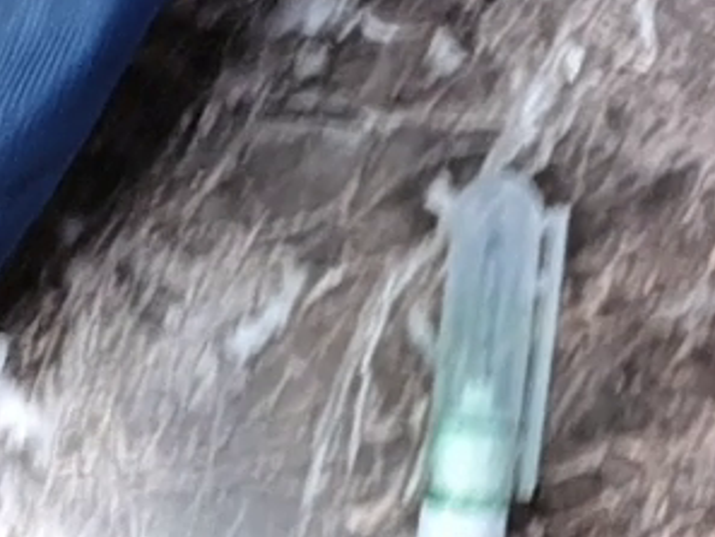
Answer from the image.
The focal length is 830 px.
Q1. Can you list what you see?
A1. I see a capped pen or marker, a blue ribbed item at the upper left corner, and the brownish-grey textured surface.

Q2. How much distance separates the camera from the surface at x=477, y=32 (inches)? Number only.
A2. 4.7

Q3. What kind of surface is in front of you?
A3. It is a brownish-grey surface with a shaggy, streaky texture, like a furry rug or carpet.

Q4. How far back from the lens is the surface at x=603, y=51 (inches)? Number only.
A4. 4.5

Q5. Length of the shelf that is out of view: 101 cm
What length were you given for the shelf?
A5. The shelf's length was given as 101 cm.

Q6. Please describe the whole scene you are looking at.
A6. A pen or marker with a translucent cap and a side clip points upward on a mottled brown and grey surface, with its lower end cut off by the bottom edge of the view. Part of something blue with fine ridges fills the upper left corner. The picture is rather blurry.

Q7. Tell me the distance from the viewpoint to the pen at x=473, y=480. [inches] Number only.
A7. 4.1

